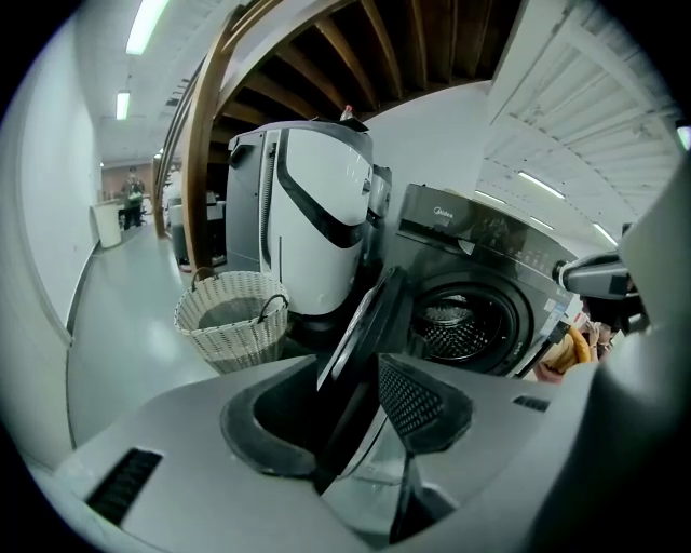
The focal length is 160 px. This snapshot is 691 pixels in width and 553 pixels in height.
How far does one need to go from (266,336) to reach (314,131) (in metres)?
0.726

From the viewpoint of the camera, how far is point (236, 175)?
22.84 inches

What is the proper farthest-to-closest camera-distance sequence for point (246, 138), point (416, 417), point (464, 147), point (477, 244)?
1. point (464, 147)
2. point (246, 138)
3. point (477, 244)
4. point (416, 417)

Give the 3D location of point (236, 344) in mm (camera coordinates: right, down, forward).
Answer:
(-332, 207, 417)

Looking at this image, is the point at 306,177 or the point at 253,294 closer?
the point at 306,177

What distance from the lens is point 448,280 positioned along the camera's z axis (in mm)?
381

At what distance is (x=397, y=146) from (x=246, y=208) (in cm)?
159.6

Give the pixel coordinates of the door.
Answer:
(363, 335)

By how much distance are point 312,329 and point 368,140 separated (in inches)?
36.84

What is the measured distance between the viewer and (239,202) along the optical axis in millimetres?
621

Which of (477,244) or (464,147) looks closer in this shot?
(477,244)

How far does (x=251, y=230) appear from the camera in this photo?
640mm

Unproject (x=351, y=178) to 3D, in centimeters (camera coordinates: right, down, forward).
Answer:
(1.8, -37.8, 58.1)

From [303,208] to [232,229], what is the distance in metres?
0.418

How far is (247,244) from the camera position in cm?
67.4

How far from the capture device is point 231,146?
21.82 inches

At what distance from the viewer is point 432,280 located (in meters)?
0.399

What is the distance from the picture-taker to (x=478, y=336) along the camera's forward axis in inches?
19.73
